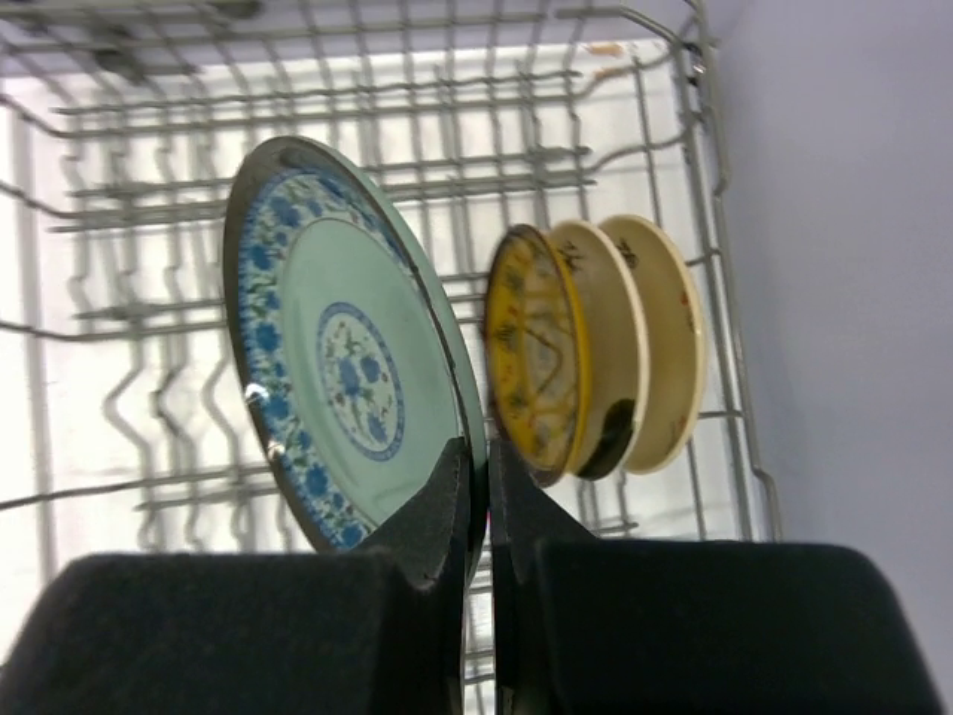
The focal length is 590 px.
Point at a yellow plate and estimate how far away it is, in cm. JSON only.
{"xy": [533, 328], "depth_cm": 36.7}
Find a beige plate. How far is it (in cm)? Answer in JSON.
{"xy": [663, 279], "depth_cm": 31.2}
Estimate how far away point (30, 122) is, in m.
0.391
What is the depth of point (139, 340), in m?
0.392
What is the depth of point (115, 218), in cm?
39.6
